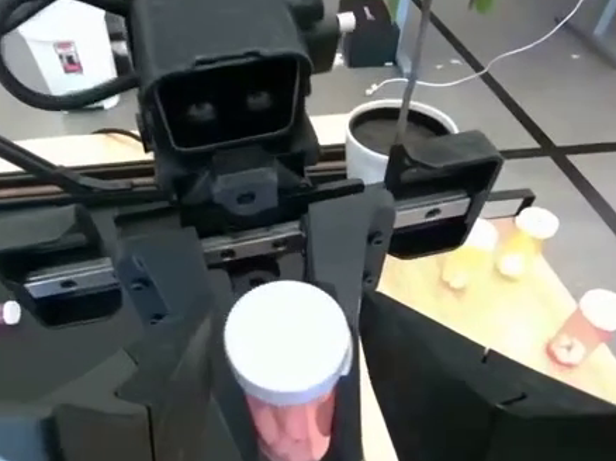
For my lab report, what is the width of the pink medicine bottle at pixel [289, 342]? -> 2.4 centimetres
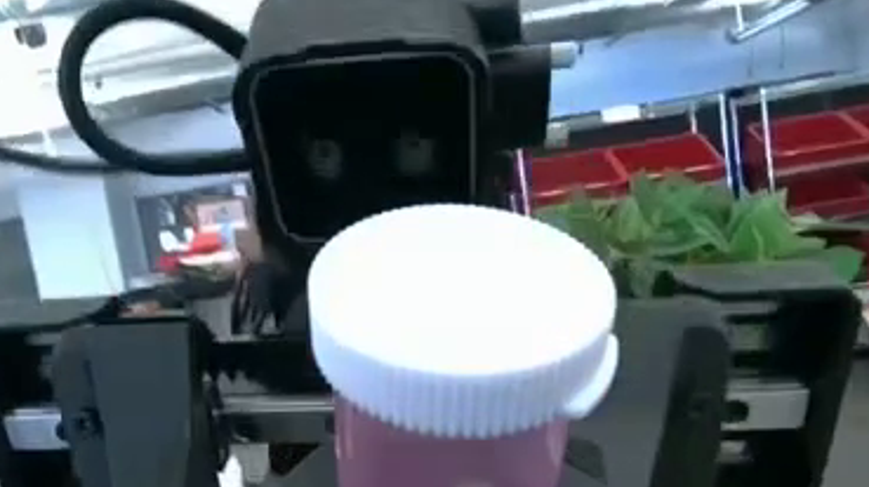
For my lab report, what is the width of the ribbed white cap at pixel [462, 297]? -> 2.7 centimetres
